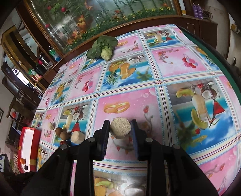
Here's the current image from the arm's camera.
[request] how far away is the beige cake @ (119, 128) from the camera in this shot
Report lengths in cm.
[reply] Around 11.5 centimetres.
[request] Report the depth value at pixel (74, 32). Report lengths in cm.
[reply] Looks like 91.0 centimetres.
[request] Please report the distance between the lens and pixel (99, 116). Report lengths in cm.
[reply] Around 18.2 centimetres.
[request] Please identify which of pixel (83, 45) and pixel (160, 82) is nearest the camera.
[reply] The closer one is pixel (160, 82).
[request] Can you tell how far pixel (70, 49) is from the camera? Report lengths in cm.
[reply] That's 112.3 centimetres.
[request] Please determine how far apart the beige cake @ (119, 128) and pixel (112, 128) are. Report lengths in cm.
[reply] approx 1.0 centimetres
[request] Need depth of pixel (112, 128) from the camera. Report lengths in cm.
[reply] Close to 11.5 centimetres.
